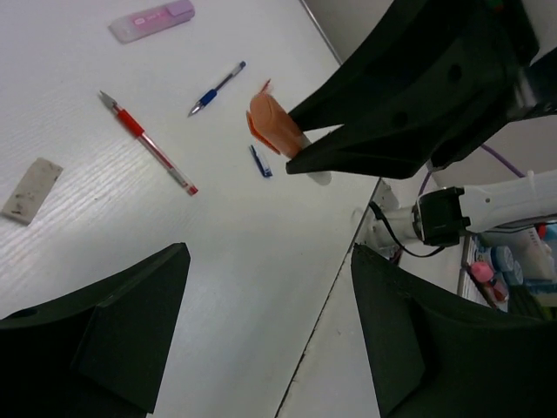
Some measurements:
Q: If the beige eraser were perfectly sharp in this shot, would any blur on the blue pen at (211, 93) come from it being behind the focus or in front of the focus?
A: Behind the focus
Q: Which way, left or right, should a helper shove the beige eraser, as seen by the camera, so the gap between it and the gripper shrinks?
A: Right
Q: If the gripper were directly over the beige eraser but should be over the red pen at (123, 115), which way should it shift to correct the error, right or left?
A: Right
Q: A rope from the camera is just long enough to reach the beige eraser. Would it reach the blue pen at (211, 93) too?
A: No
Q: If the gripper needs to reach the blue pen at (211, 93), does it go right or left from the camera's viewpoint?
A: Left
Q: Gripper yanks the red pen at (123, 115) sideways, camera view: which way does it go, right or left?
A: Right
